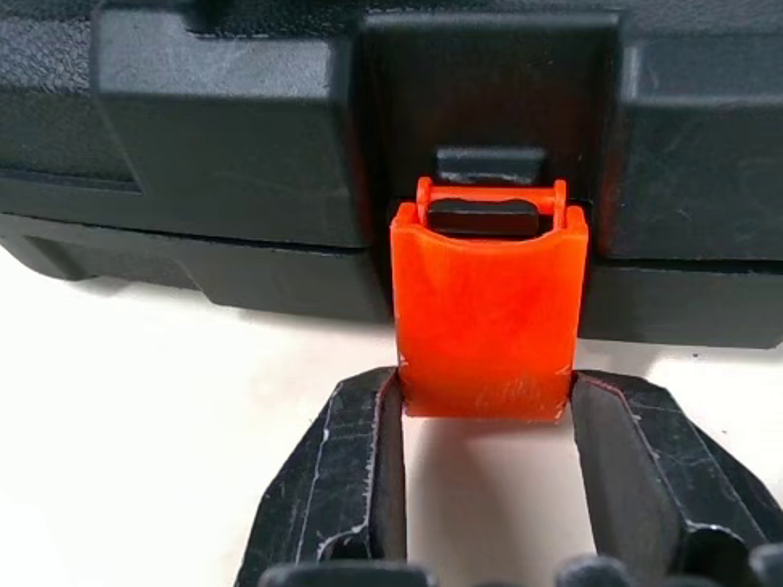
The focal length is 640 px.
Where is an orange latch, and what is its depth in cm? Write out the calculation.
Location: (487, 304)
Edge pixels: (395, 298), (580, 300)
Span in the image = √((580 − 395)² + (300 − 298)²) = 185 px
Physical span ≈ 2.8 cm
Distance = focal length × physical span / span in the image = 640 × 2.8 / 185 = 9.7 cm
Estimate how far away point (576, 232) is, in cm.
8.7
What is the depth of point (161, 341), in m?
0.138
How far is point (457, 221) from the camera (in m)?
0.093
